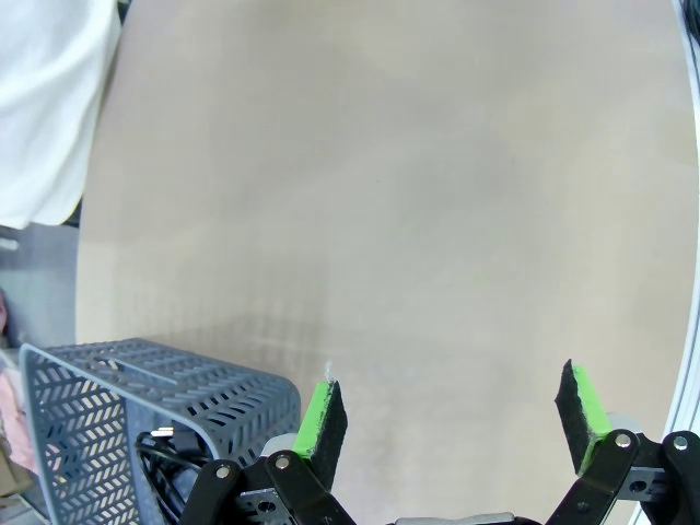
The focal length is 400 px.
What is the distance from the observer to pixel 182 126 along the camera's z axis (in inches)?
13.24

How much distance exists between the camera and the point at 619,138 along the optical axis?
23.4 cm

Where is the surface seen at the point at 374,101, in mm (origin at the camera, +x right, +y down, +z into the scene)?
(18, -128, 285)

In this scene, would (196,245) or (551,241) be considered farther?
(196,245)

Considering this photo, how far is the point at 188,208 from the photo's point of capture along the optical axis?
0.33 meters

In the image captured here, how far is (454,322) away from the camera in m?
0.27

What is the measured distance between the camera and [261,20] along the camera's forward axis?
0.31 metres

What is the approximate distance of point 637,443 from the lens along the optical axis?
7.4cm

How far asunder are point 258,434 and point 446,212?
0.647 ft

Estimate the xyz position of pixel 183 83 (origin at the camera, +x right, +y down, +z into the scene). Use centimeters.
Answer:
(-16.5, -18.2, 33.7)

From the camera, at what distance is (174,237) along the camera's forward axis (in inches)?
13.36

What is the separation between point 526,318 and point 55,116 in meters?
0.50

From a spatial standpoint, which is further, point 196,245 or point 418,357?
point 196,245

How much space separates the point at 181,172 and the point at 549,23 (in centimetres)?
34.5

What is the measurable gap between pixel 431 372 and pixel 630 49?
30.5 cm

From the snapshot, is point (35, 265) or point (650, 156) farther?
point (35, 265)

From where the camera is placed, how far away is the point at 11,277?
1855mm
